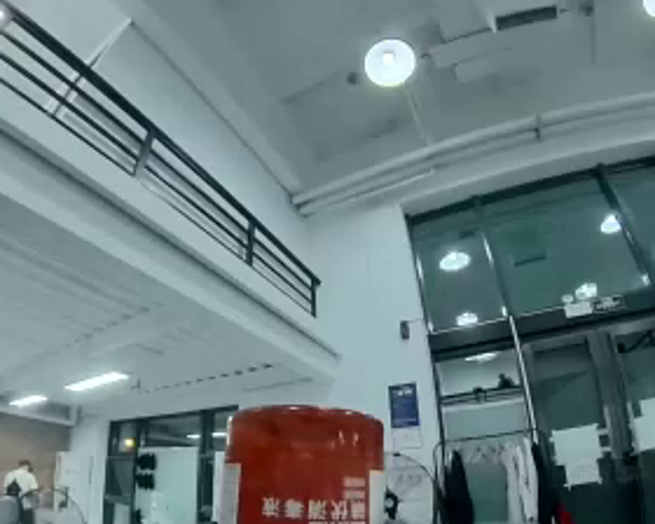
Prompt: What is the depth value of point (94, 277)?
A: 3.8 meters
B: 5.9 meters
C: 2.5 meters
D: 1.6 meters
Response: C: 2.5 meters

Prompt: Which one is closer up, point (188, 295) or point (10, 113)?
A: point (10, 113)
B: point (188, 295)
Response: A: point (10, 113)

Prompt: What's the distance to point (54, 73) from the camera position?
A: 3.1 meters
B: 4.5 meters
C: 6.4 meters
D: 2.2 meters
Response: D: 2.2 meters

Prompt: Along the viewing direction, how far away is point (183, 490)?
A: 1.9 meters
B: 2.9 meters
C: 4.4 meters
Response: C: 4.4 meters

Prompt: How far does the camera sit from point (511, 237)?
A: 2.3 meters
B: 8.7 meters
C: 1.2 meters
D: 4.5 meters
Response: D: 4.5 meters

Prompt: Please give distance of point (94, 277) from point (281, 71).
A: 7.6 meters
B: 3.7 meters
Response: B: 3.7 meters

